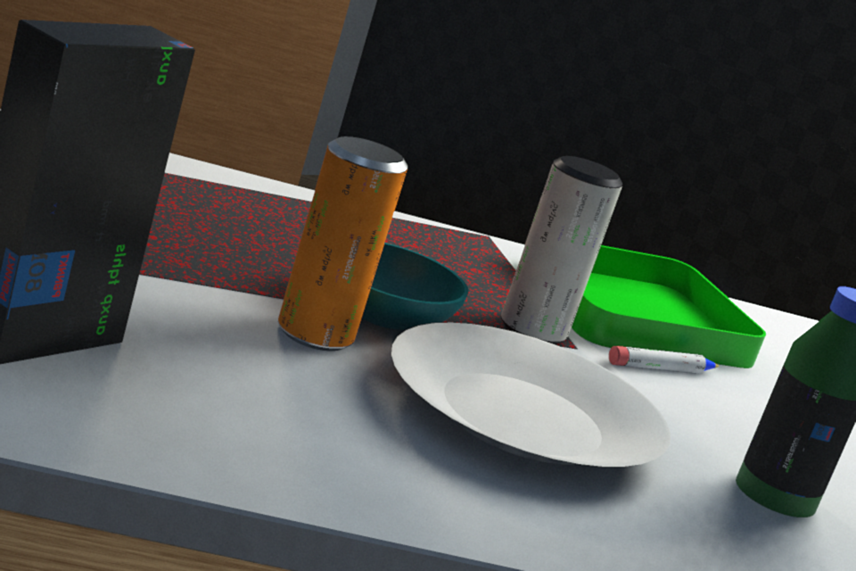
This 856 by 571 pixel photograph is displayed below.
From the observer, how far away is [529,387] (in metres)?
1.009

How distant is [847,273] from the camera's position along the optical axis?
10.663 ft

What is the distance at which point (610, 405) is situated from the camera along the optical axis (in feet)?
3.287

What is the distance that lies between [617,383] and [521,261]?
131 mm

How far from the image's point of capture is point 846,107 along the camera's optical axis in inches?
127.56

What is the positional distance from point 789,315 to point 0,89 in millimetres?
1575

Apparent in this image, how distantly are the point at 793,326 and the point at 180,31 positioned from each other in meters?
1.433

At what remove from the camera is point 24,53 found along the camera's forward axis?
77.6 centimetres

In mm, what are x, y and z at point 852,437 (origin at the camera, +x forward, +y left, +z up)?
(1118, -321, -115)

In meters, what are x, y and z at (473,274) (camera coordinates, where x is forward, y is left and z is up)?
(1.204, -0.037, 0.009)

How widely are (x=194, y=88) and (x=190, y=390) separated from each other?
1.714 meters

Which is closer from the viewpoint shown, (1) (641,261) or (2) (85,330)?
(2) (85,330)

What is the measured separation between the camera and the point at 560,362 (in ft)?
3.396

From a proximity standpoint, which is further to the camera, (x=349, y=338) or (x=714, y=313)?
(x=714, y=313)

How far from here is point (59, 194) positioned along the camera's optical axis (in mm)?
799

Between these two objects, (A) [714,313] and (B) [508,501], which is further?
(A) [714,313]

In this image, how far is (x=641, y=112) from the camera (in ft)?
11.938
